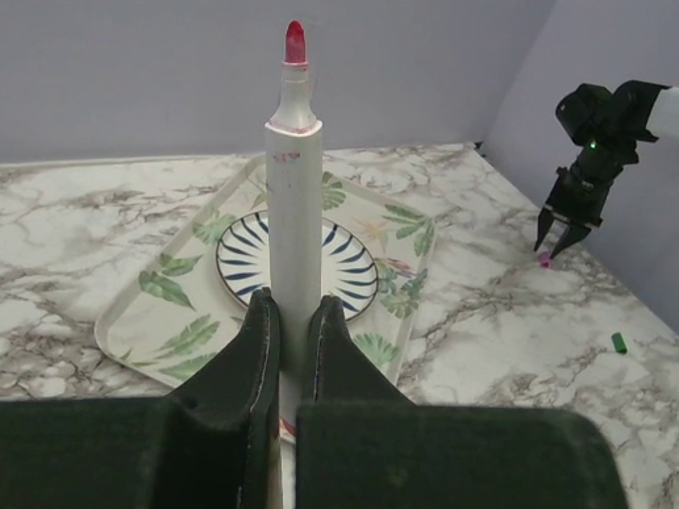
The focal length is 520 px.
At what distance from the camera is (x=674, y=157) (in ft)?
2.61

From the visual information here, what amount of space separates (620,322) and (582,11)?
0.53 meters

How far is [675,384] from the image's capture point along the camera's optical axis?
0.69 metres

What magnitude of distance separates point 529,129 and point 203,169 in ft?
2.08

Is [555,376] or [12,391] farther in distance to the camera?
[555,376]

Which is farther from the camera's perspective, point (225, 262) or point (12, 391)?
point (225, 262)

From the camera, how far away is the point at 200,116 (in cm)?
75.5

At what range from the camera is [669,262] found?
0.82 m

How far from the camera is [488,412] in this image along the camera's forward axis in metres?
0.04

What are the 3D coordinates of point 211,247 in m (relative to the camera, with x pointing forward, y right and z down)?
(0.641, -0.161, -0.008)

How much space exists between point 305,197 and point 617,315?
0.79m

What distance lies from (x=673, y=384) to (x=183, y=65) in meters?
0.78

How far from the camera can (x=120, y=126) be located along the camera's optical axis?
0.71m

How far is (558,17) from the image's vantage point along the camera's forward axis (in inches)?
36.14

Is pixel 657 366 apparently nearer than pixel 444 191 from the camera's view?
Yes

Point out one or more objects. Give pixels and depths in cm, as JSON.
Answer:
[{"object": "pen", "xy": [294, 205], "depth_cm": 11.5}]

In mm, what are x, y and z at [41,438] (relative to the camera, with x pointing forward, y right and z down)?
(33, -19, 12)

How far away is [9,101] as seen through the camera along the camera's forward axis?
620 millimetres
